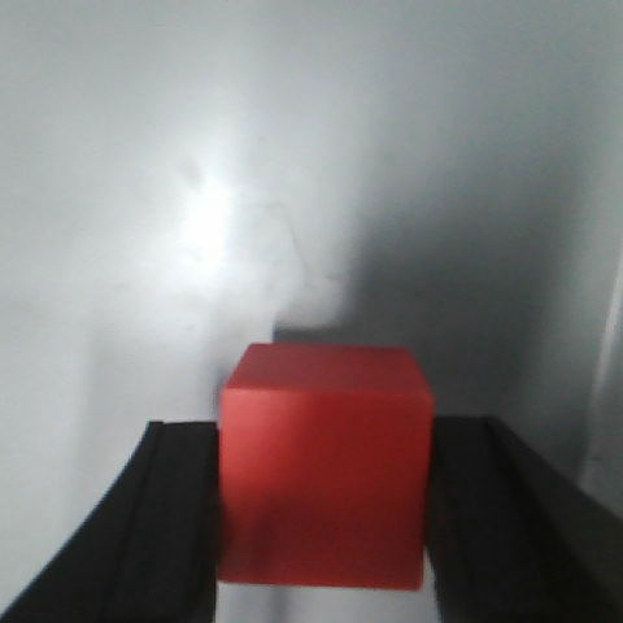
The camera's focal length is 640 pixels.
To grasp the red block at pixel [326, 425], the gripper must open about 3.3 cm.
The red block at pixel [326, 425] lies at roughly 10.1 cm from the camera.
